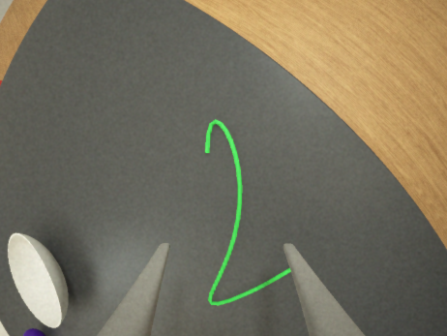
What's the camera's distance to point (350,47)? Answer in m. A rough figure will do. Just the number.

0.99

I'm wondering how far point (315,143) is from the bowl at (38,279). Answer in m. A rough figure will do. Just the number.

0.53

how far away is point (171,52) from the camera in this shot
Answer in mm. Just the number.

252

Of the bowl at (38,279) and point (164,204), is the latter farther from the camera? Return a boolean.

False

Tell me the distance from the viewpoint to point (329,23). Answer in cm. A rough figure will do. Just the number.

102

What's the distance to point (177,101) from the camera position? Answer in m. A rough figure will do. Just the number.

0.25

